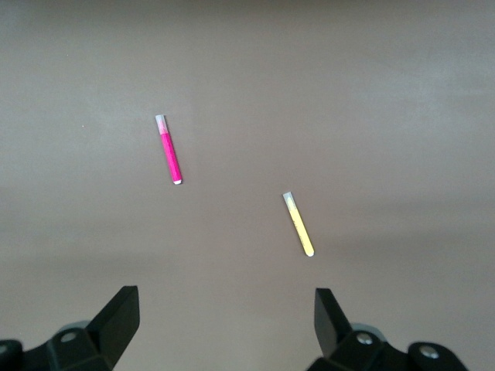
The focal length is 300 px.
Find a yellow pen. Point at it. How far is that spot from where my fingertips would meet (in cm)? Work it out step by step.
Where the fingertips would meet: at (229, 295), depth ≈ 16.4 cm
Yellow pen: at (288, 196), depth ≈ 56.8 cm
Ahead = object depth − fingertip depth = 56.8 − 16.4 = 40.4 cm
Right of the fingertips ≈ 8.4 cm
Down from the fingertips ≈ -4.1 cm
Total distance = √(ahead² + right² + down²) = √(40.4² + 8.4² + (-4.1)²) = 41.5 cm
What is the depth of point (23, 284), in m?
0.613
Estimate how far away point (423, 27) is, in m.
0.522
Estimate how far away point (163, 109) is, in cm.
55.8
